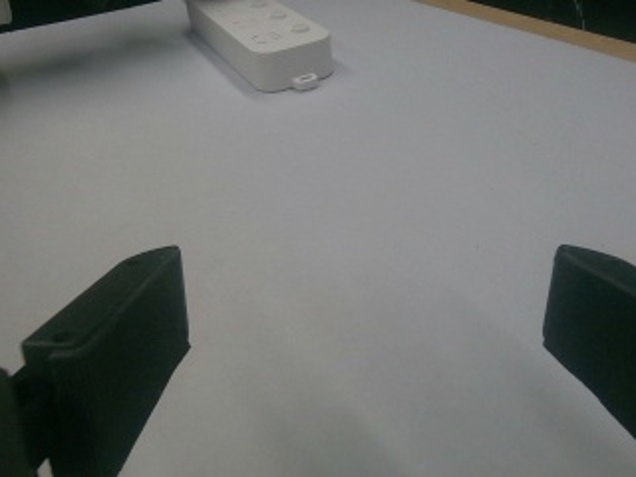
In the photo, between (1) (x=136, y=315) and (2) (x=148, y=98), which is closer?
(1) (x=136, y=315)

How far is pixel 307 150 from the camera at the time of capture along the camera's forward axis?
275 millimetres

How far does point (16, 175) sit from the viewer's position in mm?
266

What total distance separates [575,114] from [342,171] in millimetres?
173

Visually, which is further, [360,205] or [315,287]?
[360,205]

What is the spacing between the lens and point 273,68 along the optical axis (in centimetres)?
32.3

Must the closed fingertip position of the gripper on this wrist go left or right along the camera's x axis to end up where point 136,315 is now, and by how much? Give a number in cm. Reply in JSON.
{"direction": "left", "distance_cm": 3.9}

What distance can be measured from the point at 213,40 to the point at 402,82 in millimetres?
174

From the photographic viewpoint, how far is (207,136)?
292 mm

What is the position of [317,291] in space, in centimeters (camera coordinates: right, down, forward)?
(0.0, 2.3, 19.2)

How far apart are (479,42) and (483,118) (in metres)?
0.143

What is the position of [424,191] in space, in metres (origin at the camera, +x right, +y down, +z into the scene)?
(0.059, -0.026, 0.240)

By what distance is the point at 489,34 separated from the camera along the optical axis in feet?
1.345

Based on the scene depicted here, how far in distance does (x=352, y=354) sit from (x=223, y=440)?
0.056 m

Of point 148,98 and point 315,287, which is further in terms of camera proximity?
point 148,98

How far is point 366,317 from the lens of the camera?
181 millimetres

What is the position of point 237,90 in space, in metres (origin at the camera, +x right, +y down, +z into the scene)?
(-0.063, -0.116, 0.339)

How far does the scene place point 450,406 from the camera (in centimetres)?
15.3

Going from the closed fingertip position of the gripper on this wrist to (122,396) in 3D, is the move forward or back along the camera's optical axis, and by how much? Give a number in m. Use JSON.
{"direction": "back", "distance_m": 0.045}

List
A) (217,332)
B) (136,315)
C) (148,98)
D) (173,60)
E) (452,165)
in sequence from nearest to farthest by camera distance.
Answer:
(136,315) < (217,332) < (452,165) < (148,98) < (173,60)

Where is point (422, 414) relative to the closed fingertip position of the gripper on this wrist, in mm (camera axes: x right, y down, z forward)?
(27, 55, 38)

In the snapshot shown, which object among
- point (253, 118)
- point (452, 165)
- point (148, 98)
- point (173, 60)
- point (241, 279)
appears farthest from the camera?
point (173, 60)

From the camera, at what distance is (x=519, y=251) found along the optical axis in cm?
20.5

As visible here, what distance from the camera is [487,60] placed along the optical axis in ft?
1.192

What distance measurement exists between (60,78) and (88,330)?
39.0cm

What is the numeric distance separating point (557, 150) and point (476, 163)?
54mm

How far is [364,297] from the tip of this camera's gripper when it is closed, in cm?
8.0
